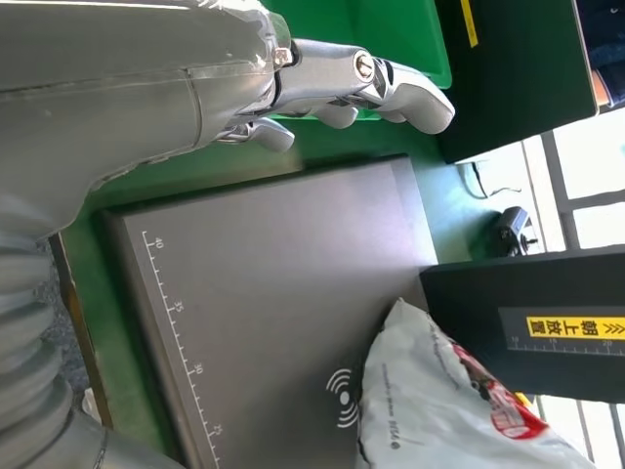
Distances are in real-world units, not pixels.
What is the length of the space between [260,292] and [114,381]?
110 millimetres

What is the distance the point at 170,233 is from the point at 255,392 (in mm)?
127

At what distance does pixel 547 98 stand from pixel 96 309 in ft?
1.50

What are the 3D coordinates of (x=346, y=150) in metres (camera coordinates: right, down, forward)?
(0.037, -0.090, 0.452)

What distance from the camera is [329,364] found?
1.160 ft

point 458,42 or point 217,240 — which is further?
point 458,42

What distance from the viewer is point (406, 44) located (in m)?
0.46

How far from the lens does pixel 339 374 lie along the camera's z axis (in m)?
0.36

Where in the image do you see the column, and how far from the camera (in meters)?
[611,327], 0.329 meters

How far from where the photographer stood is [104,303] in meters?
0.28

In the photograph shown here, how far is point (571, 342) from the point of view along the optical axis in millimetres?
353

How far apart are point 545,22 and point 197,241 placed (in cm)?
40.7

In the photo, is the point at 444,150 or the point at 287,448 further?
the point at 444,150

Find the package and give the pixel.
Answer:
[444,401]

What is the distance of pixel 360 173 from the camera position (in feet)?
1.39

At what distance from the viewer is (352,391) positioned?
1.198 ft

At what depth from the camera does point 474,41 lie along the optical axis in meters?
0.49

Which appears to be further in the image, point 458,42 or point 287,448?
point 458,42

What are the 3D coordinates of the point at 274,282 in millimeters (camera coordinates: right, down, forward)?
(-29, 38, 332)
